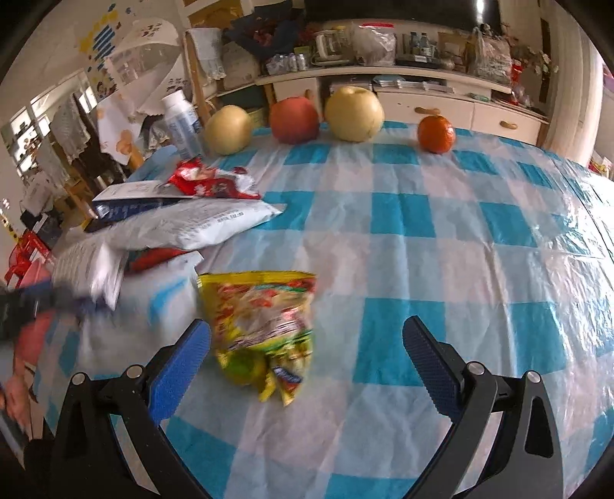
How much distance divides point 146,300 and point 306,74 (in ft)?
4.246

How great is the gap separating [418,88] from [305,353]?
1.390m

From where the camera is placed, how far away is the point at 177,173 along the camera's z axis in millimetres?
194

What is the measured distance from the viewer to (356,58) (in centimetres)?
91.1

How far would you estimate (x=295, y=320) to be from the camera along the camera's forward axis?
121 millimetres

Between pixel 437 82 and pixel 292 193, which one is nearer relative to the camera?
pixel 292 193

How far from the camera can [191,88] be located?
3.224 feet

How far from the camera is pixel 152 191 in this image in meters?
0.221

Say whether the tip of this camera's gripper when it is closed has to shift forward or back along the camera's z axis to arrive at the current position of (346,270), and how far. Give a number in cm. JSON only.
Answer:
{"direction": "forward", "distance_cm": 4.1}

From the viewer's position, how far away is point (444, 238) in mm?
171

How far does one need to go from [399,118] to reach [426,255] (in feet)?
4.044

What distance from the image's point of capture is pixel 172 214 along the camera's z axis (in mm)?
160

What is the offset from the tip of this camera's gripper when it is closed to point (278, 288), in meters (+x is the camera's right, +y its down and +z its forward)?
(-0.021, -0.015, 0.019)

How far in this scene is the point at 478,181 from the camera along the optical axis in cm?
21.0

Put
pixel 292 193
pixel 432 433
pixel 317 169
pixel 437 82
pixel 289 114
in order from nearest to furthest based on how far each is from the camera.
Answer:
pixel 432 433, pixel 292 193, pixel 317 169, pixel 289 114, pixel 437 82

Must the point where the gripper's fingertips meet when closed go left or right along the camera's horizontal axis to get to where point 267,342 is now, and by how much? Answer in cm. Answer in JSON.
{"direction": "left", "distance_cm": 2.2}

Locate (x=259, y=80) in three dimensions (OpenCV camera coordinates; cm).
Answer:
(-27.7, -97.3, 104.6)

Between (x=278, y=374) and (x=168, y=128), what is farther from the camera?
(x=168, y=128)

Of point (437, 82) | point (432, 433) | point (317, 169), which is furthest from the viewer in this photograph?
point (437, 82)

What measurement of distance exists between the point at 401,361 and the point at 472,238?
0.397 feet

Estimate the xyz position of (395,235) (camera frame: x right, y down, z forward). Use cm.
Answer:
(7.0, -1.6, 18.3)

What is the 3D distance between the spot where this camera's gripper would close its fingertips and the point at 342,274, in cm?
5.1

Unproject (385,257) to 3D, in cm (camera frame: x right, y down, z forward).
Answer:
(5.7, 0.2, 17.1)

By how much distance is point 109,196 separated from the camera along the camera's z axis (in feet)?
0.632

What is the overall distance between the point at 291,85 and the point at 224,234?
1257mm

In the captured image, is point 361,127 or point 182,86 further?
point 182,86

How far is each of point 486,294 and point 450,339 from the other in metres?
0.047
